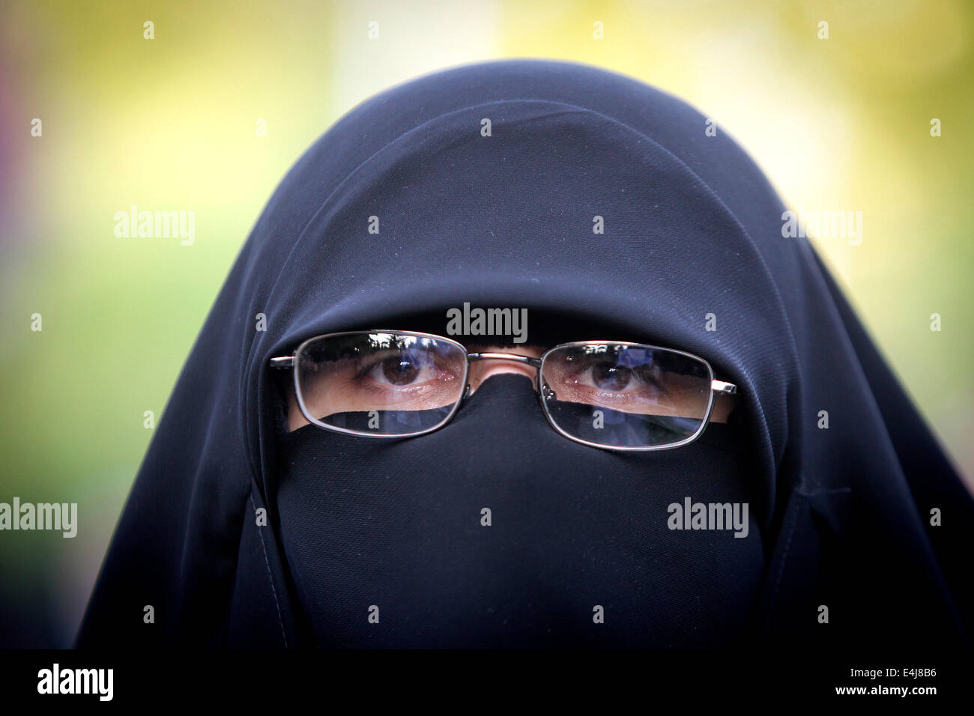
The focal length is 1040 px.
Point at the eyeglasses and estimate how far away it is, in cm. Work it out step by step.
Pixel: (566, 389)
Endpoints: (270, 362), (733, 392)
Apparent span = √((733 − 270)² + (392 − 362)²) = 464 px
Actual span ≈ 13.6 cm
Depth = focal length × actual span / apparent span = 1040 × 13.6 / 464 = 30.5 cm
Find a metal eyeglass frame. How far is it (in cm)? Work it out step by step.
Pixel: (500, 356)
Endpoints: (270, 365), (733, 392)
Apparent span = √((733 − 270)² + (392 − 365)²) = 464 px
Actual span ≈ 13.4 cm
Depth = focal length × actual span / apparent span = 1040 × 13.4 / 464 = 30.0 cm
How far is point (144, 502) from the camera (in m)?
0.371
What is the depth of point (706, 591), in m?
0.309
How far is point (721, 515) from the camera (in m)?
0.313
